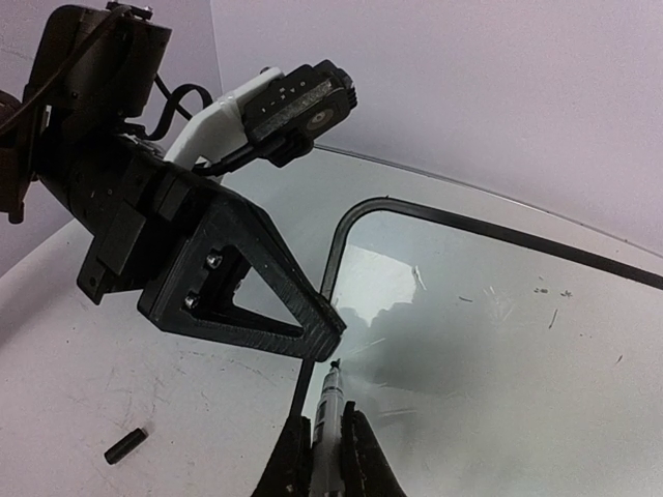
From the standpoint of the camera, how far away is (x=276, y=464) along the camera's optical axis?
6.6 cm

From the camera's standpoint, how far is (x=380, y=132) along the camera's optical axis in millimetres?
601

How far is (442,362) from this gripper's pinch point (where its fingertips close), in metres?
0.07

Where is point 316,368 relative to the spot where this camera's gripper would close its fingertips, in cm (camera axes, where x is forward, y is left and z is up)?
(6.7, 0.6, -0.4)

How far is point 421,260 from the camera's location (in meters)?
0.14

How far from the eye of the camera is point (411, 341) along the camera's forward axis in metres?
0.14

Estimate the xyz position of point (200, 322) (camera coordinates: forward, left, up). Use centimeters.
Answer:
(14.4, 5.3, -3.1)

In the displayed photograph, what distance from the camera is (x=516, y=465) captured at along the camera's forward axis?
0.13m

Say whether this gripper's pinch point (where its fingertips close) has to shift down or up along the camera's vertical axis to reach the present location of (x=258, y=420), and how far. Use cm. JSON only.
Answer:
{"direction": "down", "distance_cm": 8.8}

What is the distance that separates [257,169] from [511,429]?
537 millimetres

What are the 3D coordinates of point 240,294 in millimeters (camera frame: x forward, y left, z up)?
(368, 87, -47)

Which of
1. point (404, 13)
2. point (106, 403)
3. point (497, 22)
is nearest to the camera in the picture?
point (106, 403)

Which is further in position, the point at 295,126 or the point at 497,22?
the point at 497,22

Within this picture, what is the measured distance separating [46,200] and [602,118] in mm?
854

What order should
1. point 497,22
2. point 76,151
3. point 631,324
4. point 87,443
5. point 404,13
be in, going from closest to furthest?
point 631,324 < point 76,151 < point 87,443 < point 497,22 < point 404,13

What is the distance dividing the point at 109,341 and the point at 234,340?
26.1cm

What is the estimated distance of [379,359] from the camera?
5.91 inches

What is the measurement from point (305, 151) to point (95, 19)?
0.13 meters

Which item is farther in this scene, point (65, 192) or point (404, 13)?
point (404, 13)

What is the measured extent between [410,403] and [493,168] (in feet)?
1.61

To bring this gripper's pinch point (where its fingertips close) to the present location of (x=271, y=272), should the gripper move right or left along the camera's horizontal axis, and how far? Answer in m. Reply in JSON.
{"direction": "left", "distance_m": 0.023}

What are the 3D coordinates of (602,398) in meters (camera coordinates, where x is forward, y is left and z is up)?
(0.113, -0.121, -0.064)

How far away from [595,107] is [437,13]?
264 millimetres

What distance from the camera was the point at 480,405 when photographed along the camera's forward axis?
13.4 cm

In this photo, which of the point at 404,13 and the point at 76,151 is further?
the point at 404,13

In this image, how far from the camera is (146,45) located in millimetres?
142

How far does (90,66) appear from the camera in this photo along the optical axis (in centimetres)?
12.9
